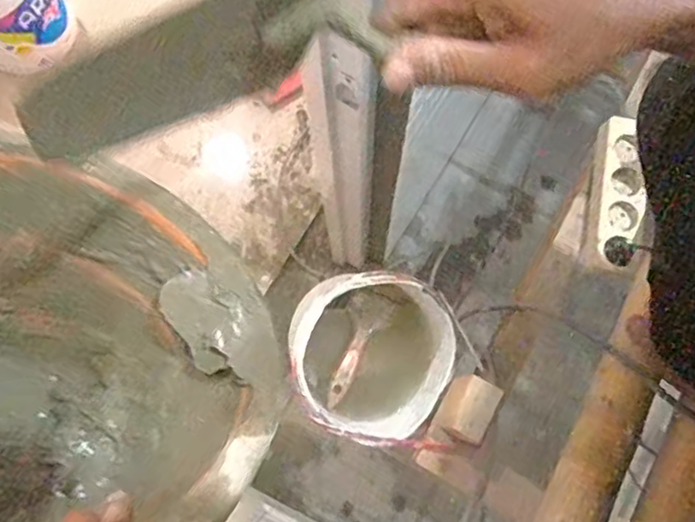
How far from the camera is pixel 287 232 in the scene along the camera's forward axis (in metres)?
1.62

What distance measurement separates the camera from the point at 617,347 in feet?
2.12

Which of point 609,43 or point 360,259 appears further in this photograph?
point 360,259

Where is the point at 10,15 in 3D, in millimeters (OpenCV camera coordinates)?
(-774, -564, 1467)

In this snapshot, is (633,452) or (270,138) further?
(270,138)

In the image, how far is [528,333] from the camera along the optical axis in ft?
2.39

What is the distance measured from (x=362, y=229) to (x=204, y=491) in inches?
51.25

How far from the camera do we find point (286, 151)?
1.64 m

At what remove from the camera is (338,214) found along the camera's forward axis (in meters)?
1.55

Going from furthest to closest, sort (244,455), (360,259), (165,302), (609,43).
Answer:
(360,259) > (165,302) > (244,455) > (609,43)

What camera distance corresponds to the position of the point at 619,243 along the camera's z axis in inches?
28.97

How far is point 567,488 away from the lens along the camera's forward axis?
0.62 metres

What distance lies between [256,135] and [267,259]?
317 millimetres

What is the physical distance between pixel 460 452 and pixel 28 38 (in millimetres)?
1423

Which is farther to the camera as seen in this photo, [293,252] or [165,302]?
[293,252]

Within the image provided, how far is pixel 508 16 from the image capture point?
260mm

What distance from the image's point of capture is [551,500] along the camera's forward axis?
615 millimetres

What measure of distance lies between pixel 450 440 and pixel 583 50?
0.49 metres

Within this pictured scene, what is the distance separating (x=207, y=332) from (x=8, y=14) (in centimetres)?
143.6

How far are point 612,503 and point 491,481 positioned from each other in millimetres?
118

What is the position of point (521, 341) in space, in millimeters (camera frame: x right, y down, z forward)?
(200, 92, 729)

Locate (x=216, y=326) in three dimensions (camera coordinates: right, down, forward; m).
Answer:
(-0.073, 0.036, 0.362)

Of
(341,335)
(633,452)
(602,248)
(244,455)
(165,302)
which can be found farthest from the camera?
(341,335)
